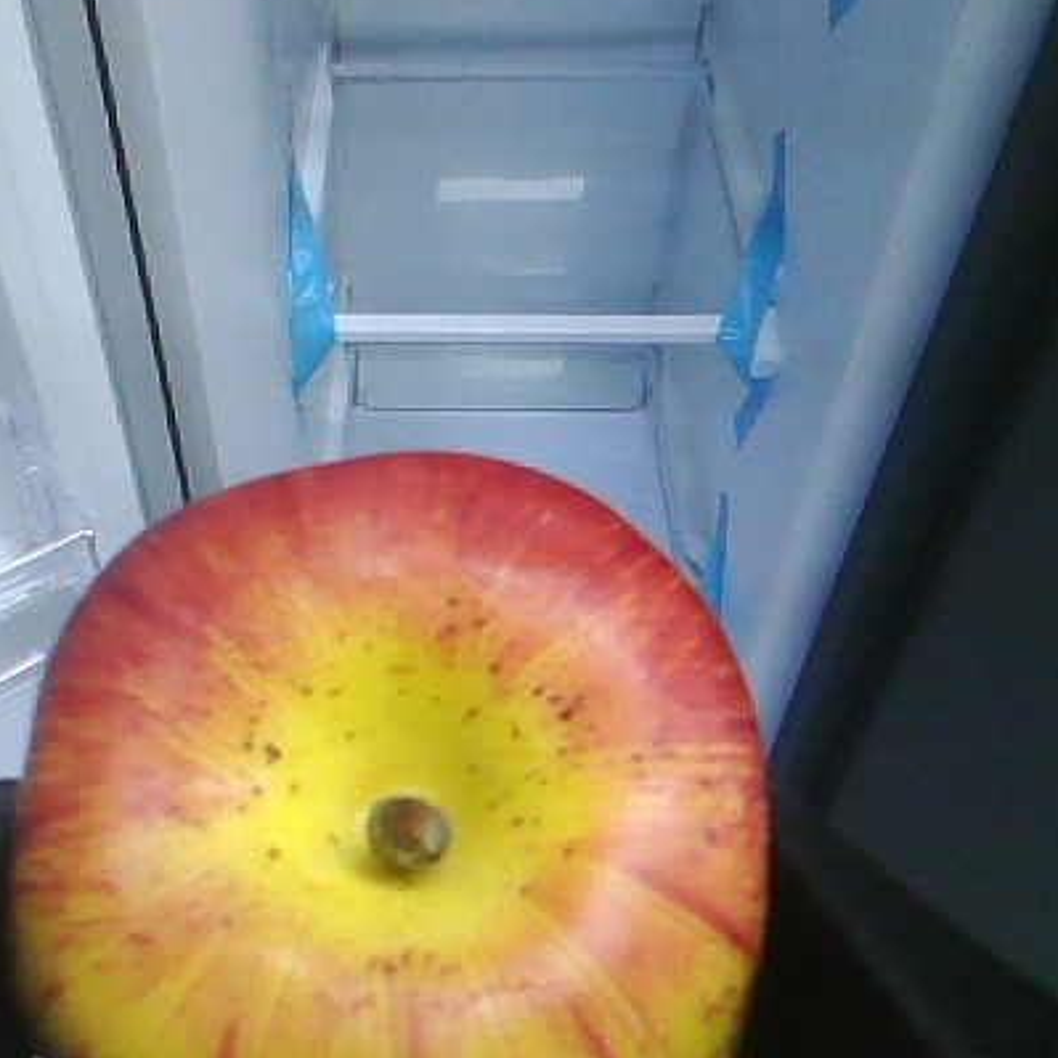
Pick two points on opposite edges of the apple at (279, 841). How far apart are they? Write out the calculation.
True size ≈ 5.6 cm
Endpoints: (16, 845), (766, 834)
Size in the image = √((766 − 16)² + (845 − 834)²) = 750 px
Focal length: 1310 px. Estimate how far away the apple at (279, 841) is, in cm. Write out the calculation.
Depth = focal length × true size / size in the image = 1310 × 5.6 / 750 = 9.8 cm
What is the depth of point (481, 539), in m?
0.106
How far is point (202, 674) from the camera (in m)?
0.100
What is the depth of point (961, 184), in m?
0.557
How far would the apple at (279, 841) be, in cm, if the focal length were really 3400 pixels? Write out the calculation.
Depth = focal length × true size / size in the image = 3400 × 5.6 / 750 = 25.4 cm
